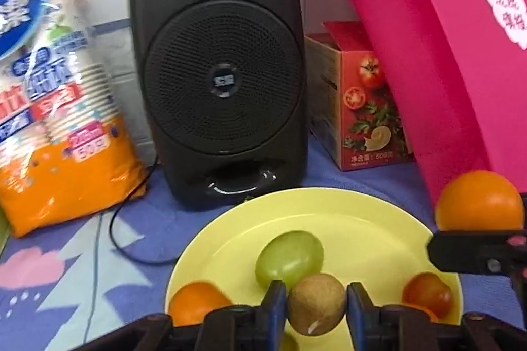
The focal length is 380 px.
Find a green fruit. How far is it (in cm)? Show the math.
Pixel: (289, 259)
Endpoints: (255, 278), (320, 241)
Size in pixels = sqrt((320 - 255)^2 + (278 - 241)^2) = 75 px
Real size: about 4.6 cm
Distance from the camera = focal length * real size / size in pixels = 380 * 4.6 / 75 = 23.3 cm
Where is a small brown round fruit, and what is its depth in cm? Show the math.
Pixel: (316, 304)
Endpoints: (317, 273), (317, 336)
Size in pixels = 336 - 273 = 63 px
Real size: about 2.4 cm
Distance from the camera = focal length * real size / size in pixels = 380 * 2.4 / 63 = 14.5 cm
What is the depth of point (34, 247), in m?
0.264
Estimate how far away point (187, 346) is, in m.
0.092
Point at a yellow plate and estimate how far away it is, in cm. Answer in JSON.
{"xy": [251, 220], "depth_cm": 28.1}
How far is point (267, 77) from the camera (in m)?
0.264
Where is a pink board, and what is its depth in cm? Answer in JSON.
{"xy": [480, 17], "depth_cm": 23.8}
